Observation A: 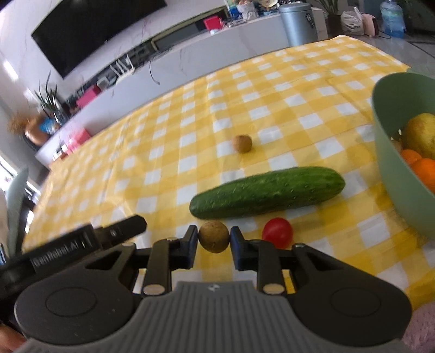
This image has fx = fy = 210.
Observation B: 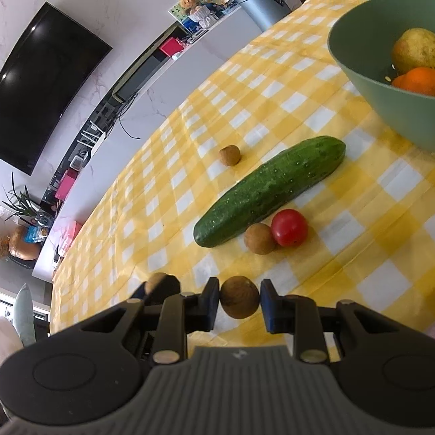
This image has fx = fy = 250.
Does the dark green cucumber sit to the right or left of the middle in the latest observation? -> right
